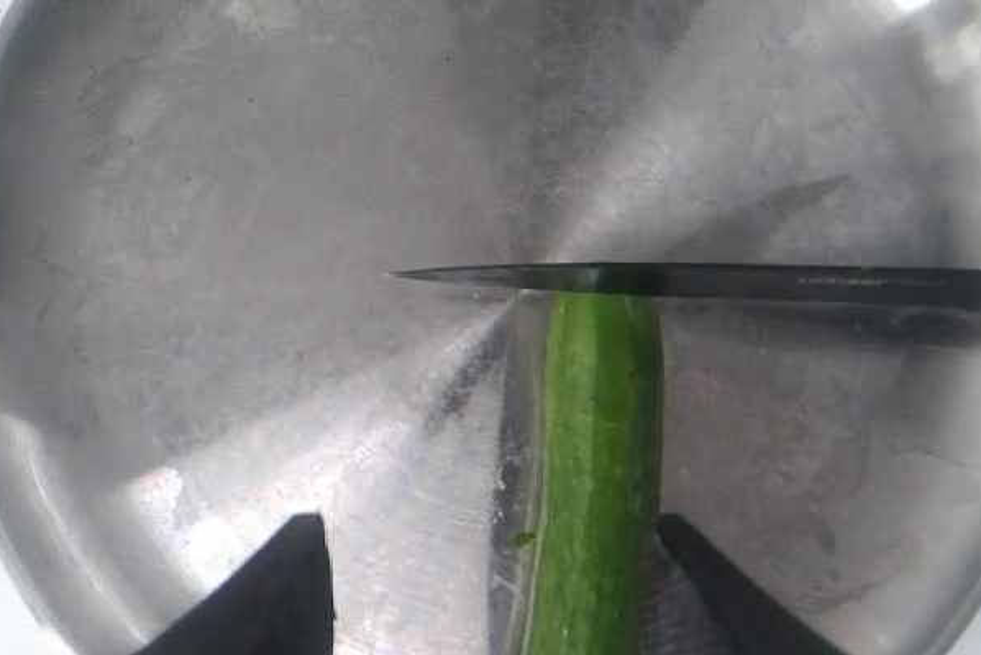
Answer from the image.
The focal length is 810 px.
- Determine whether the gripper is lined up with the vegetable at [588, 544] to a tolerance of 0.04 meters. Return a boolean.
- true
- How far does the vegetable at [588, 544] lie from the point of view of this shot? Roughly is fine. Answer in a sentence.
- It's roughly 0.16 meters from the lens.
